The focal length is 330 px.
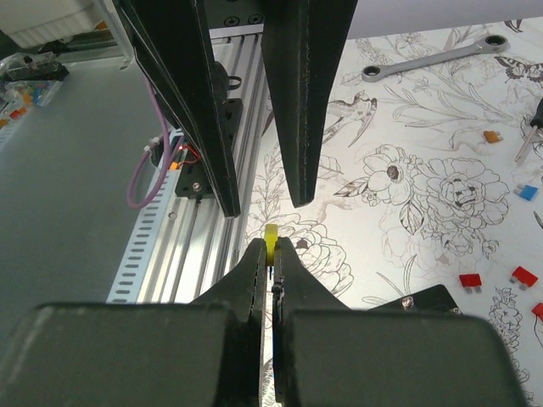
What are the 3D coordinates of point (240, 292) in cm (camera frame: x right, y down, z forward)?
(-0.8, 2.2, 8.4)

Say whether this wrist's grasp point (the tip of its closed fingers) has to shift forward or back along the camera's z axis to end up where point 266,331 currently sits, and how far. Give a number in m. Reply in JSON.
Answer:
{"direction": "back", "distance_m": 0.074}

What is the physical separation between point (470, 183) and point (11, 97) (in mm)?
866

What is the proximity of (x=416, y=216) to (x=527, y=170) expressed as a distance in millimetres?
151

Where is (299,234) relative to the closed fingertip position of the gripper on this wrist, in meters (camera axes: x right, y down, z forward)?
(0.036, 0.017, 0.257)

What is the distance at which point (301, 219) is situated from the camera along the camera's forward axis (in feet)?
1.372

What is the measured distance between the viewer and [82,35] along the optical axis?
0.828 m

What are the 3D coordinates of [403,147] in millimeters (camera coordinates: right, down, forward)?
(176, -78, 453)

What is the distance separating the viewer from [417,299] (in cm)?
33.2

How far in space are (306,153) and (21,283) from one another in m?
0.490

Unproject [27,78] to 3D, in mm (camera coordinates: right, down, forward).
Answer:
(-532, -274, 711)

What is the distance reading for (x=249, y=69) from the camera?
623 mm

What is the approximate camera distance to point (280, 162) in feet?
1.574

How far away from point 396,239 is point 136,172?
0.381 meters

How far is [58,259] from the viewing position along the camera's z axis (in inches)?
17.72

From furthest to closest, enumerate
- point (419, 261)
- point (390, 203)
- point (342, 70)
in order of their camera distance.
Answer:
point (342, 70)
point (390, 203)
point (419, 261)

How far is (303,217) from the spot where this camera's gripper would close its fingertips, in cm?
27.3

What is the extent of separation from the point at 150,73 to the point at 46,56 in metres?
0.796

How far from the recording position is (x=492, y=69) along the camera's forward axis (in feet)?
1.673

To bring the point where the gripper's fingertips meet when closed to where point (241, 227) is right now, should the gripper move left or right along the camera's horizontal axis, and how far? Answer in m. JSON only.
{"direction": "left", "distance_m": 0.036}

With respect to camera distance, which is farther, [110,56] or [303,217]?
[110,56]

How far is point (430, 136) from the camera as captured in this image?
456 millimetres

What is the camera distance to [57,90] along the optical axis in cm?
70.4

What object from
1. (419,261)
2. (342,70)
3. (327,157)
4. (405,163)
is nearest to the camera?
(419,261)

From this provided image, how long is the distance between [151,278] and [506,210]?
16.66 inches

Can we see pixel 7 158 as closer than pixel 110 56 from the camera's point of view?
Yes
